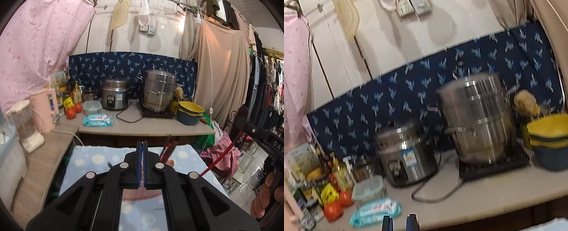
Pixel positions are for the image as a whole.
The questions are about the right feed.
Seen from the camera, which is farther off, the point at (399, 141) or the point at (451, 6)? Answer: The point at (451, 6)
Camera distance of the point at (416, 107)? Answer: 47.3 inches
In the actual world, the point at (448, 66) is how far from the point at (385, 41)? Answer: 16.1 inches
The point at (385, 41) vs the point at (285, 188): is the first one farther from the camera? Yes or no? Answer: Yes
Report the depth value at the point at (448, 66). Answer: 44.9 inches
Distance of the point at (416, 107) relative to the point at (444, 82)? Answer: 7.6 inches
